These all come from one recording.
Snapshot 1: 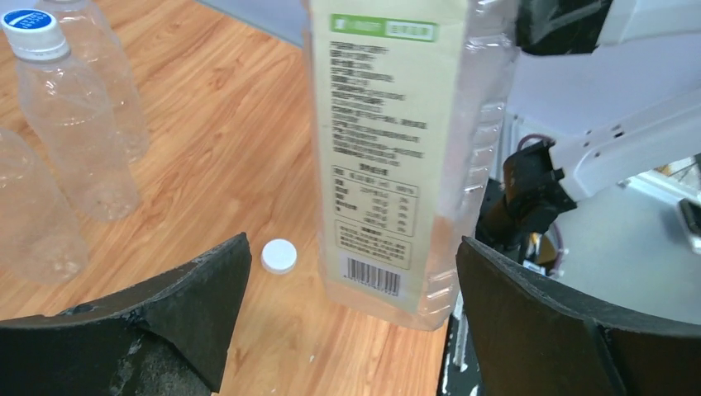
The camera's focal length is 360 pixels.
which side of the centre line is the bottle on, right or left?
left
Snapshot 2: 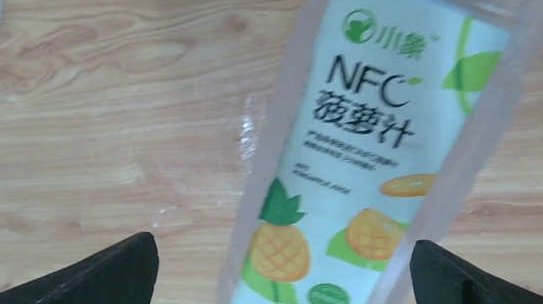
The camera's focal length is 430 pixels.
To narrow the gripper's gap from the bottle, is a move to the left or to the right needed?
right
